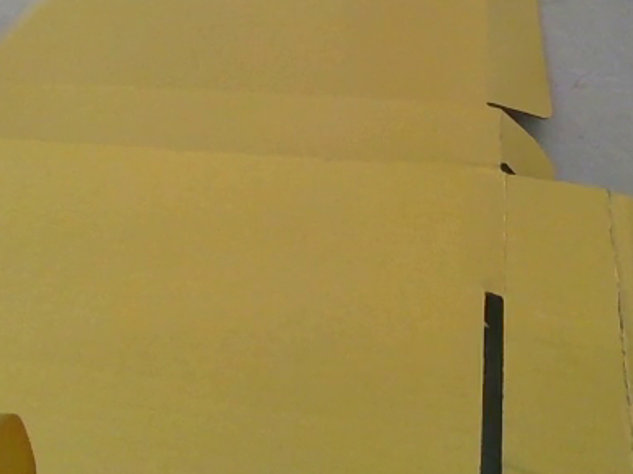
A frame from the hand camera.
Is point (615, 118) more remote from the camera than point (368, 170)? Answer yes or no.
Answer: yes
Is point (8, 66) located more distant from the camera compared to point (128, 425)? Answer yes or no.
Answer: yes
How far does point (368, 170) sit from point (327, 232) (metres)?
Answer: 0.025
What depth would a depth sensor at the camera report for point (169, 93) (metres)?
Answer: 0.229
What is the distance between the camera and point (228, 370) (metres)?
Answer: 0.161
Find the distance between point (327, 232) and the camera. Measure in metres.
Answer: 0.179
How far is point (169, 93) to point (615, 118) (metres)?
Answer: 0.164
